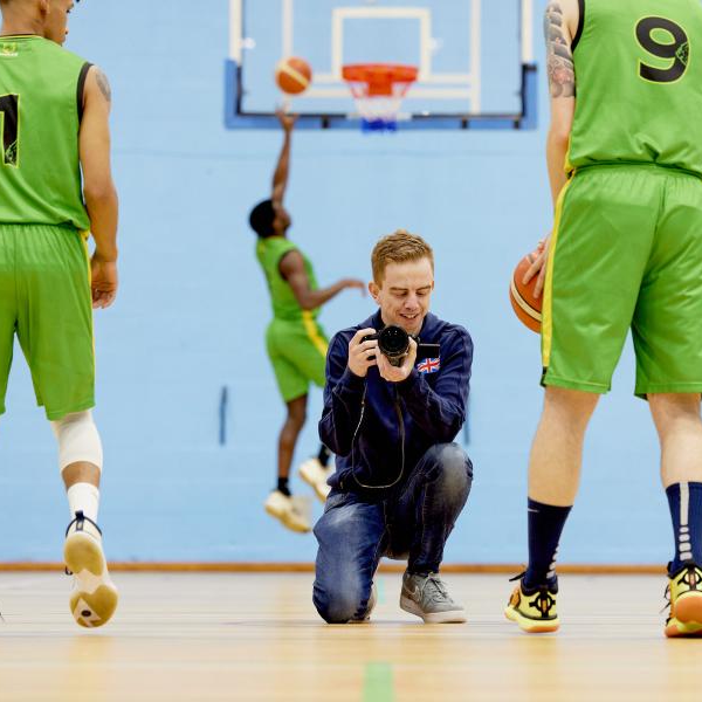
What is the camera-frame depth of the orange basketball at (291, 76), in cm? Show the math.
Edge pixels: (292, 56), (292, 96)
True size across the view: about 22.0 cm
Size in pixels = 96 - 56 = 40 px
Focal length: about 2710 px
Depth = focal length * true size / size in pixels = 2710 * 22.0 / 40 = 1490.5 cm
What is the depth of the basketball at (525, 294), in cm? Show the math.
Edge pixels: (523, 257), (539, 333)
True size across the view: about 18.3 cm
Size in pixels = sqrt((539 - 523)^2 + (333 - 257)^2) = 78 px
Depth = focal length * true size / size in pixels = 2710 * 18.3 / 78 = 635.8 cm
